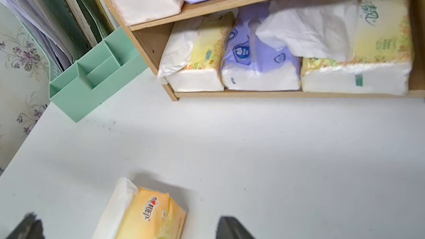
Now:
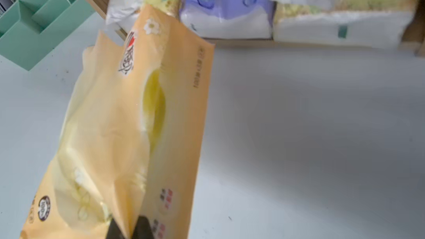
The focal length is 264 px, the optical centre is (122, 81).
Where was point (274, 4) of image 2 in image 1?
[300, 60]
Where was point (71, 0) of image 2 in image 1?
[121, 63]
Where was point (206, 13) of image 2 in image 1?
[244, 68]
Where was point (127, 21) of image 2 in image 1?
[175, 76]
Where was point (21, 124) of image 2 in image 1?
[69, 168]
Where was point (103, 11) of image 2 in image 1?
[155, 67]
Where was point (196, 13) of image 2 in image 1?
[236, 68]
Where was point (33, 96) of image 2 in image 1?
[81, 143]
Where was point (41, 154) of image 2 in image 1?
[89, 194]
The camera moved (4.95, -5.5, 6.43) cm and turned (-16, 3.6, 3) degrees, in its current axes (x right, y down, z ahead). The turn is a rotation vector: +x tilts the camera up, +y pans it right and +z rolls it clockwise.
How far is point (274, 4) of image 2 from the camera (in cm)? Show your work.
In image 1: (300, 60)
Lens distortion: small, but non-square pixels can throw off triangulation
Estimated depth ≈ 25.6 cm
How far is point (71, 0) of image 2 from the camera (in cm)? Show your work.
In image 1: (121, 63)
Lens distortion: small, but non-square pixels can throw off triangulation
Estimated depth ≈ 49.9 cm
